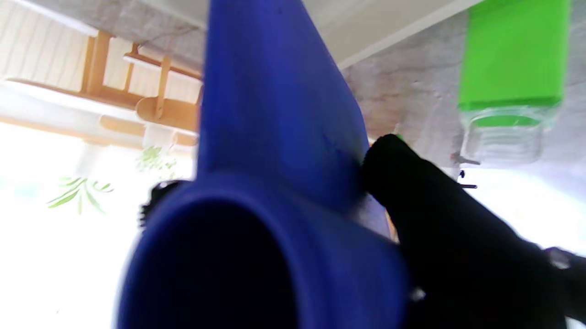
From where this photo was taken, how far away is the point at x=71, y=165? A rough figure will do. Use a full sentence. The camera is separated from the point at x=71, y=165 by 14 in.
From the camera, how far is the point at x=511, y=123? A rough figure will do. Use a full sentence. The point at x=511, y=123 sits 7 in from the camera.
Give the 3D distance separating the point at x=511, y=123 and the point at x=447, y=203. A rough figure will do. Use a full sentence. Between the point at x=511, y=123 and the point at x=447, y=203, the distance is 7 in.
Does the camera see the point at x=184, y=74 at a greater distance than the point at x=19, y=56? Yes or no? yes
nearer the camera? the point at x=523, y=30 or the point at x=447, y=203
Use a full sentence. Between the point at x=523, y=30 and the point at x=447, y=203, the lens is nearest to the point at x=447, y=203.
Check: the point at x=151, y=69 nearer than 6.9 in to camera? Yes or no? no
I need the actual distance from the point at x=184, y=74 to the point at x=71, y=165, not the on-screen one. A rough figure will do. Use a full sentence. The actual distance between the point at x=184, y=74 and the point at x=71, y=165 is close to 9 in.
